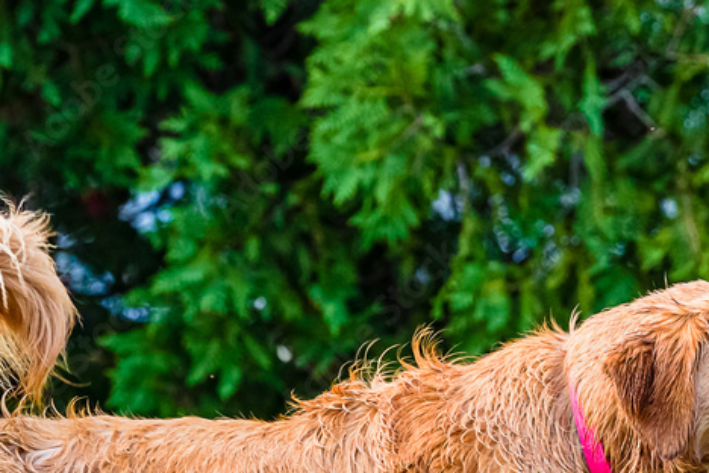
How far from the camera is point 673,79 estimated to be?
1286cm

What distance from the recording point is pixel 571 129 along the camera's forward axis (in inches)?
497

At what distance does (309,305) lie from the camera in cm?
1311

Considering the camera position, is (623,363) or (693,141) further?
(693,141)

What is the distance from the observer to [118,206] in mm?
14269

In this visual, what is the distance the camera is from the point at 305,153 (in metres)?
13.7

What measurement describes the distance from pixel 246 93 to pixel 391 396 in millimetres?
4966

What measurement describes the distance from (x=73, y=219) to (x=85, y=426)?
5.96 meters

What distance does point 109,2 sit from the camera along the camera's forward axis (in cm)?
1237

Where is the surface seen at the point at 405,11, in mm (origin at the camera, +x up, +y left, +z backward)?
(955, -215, -11854)

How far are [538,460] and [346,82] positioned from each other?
472 cm

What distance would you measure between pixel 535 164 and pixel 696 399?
446cm

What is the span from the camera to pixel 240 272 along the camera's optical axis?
12.5 meters

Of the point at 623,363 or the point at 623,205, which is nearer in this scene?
the point at 623,363

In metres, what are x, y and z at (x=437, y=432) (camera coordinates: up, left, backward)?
(-0.55, -0.23, -7.84)

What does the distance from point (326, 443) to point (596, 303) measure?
166 inches

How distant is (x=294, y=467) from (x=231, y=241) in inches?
189

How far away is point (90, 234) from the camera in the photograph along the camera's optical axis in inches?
553

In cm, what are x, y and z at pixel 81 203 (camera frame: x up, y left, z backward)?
(17, 139, -1426)

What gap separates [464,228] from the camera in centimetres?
1246
